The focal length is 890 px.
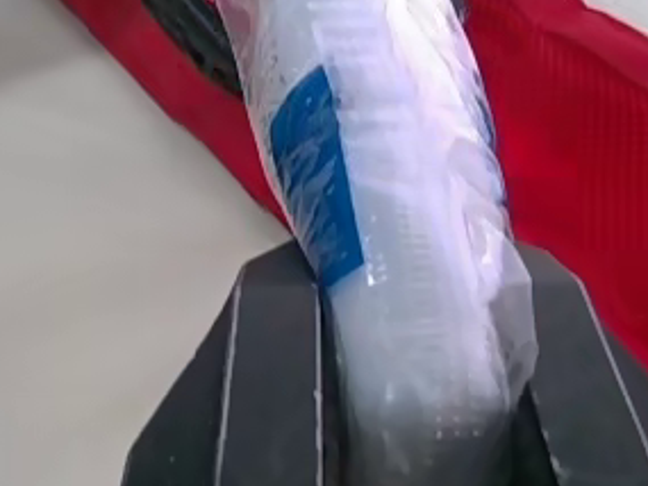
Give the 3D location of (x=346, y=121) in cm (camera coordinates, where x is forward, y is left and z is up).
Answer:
(8.0, -0.2, 1.1)

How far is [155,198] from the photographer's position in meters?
0.30

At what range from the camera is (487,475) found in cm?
6.5

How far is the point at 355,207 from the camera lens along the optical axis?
73 millimetres

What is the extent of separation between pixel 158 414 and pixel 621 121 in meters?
0.29

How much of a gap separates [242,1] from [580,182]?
0.714ft

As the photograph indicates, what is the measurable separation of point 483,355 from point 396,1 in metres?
0.05

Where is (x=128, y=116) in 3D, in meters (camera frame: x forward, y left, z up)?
(0.334, 0.075, 0.048)

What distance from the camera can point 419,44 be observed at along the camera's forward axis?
9.1cm

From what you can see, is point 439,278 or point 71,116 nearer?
point 439,278

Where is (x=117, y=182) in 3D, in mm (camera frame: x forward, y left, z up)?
(310, 73, 22)

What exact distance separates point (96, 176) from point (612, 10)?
0.756ft

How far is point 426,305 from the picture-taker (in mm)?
67

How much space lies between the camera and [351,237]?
0.07 metres

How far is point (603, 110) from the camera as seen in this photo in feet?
1.05

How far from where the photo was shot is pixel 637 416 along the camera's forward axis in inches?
2.54

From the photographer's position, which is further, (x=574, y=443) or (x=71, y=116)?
(x=71, y=116)

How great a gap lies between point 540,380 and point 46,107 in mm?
303

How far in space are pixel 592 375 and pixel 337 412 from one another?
1.9 cm

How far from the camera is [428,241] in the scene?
0.230ft
